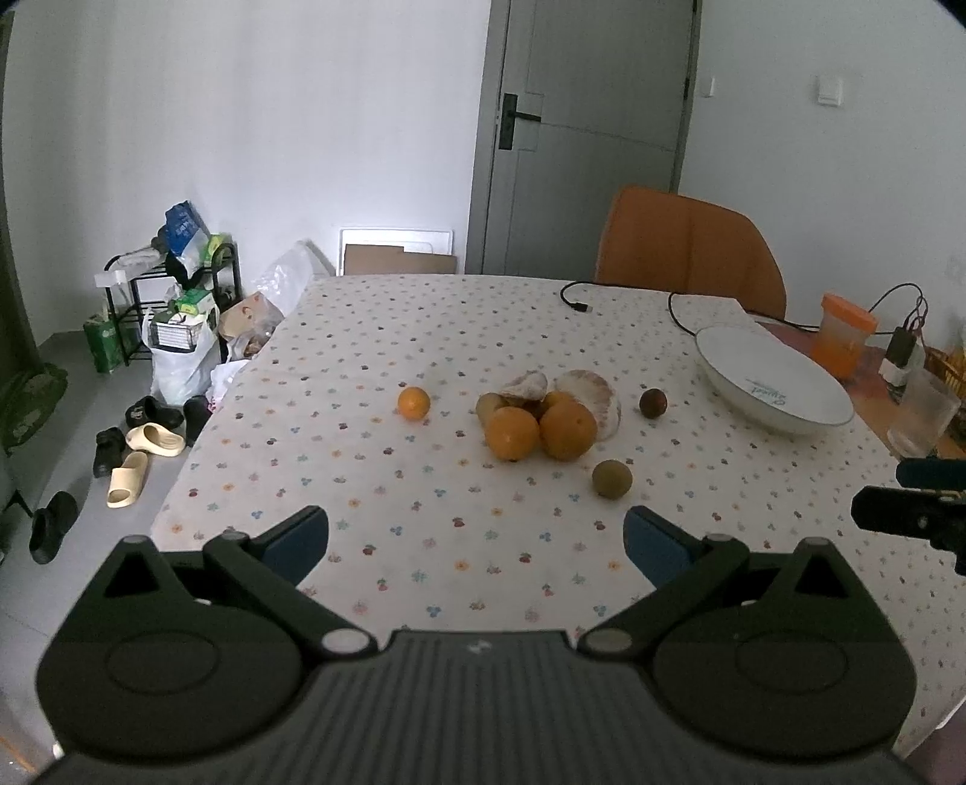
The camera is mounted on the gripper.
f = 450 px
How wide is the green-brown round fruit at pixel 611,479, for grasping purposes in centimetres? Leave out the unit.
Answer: 2.8
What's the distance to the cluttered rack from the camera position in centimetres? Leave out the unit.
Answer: 150.7
